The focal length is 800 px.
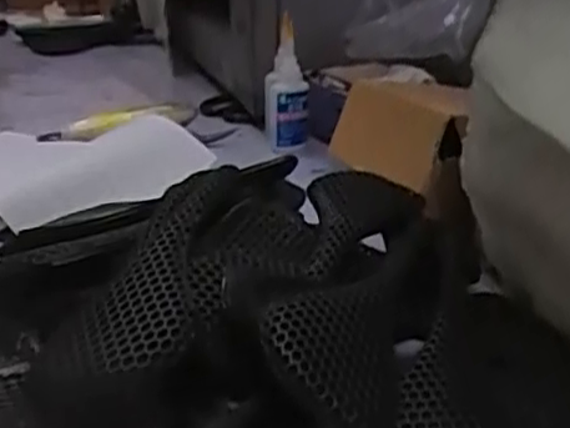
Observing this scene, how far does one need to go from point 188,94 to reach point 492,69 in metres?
0.630

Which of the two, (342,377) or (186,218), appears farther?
(186,218)

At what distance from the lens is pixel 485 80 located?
51.6 centimetres

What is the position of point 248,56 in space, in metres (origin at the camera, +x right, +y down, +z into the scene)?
(-0.043, -0.187, 0.956)

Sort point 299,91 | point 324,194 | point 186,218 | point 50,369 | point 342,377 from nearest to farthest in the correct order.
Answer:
point 342,377
point 50,369
point 186,218
point 324,194
point 299,91

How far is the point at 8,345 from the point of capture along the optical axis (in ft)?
1.449

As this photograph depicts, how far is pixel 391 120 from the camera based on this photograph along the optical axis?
71.2 centimetres

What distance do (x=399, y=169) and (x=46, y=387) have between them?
1.394ft

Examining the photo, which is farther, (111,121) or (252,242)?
(111,121)

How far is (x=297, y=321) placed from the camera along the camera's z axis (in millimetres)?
387

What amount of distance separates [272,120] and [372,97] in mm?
167

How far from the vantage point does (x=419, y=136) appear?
72.7cm

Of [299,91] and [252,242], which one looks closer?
[252,242]

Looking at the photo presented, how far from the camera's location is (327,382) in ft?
1.190

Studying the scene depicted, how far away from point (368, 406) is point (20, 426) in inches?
6.62

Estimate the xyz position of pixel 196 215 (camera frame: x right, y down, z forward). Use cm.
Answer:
(-5.2, 0.1, 47.3)

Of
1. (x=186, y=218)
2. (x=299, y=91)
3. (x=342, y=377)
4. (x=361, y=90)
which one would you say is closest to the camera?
(x=342, y=377)

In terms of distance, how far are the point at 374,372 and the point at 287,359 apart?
0.149ft

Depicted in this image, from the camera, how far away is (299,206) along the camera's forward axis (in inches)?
24.63

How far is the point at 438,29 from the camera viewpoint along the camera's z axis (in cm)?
83.4

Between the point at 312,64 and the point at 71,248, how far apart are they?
479 millimetres

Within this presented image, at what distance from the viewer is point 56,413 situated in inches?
15.19

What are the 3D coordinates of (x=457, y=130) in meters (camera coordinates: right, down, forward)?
(0.123, -0.060, 0.578)
